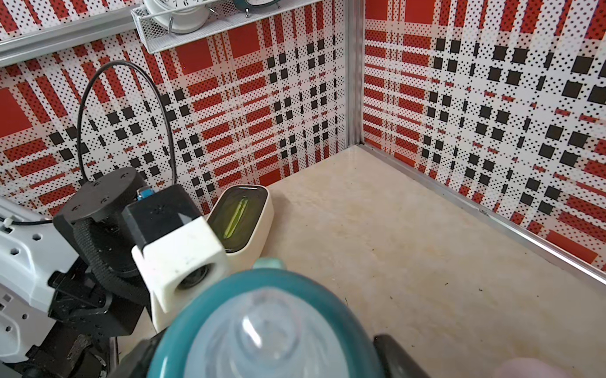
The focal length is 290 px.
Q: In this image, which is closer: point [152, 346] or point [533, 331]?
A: Point [152, 346].
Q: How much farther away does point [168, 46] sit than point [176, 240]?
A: 13.1 inches.
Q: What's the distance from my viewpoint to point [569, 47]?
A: 18.7 inches.
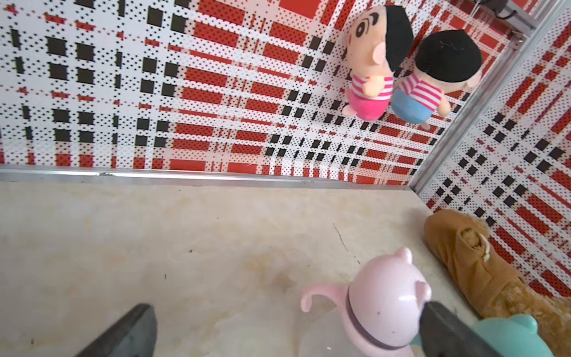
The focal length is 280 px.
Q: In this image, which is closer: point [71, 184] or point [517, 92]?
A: Point [71, 184].
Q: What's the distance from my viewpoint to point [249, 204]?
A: 20.5 inches.
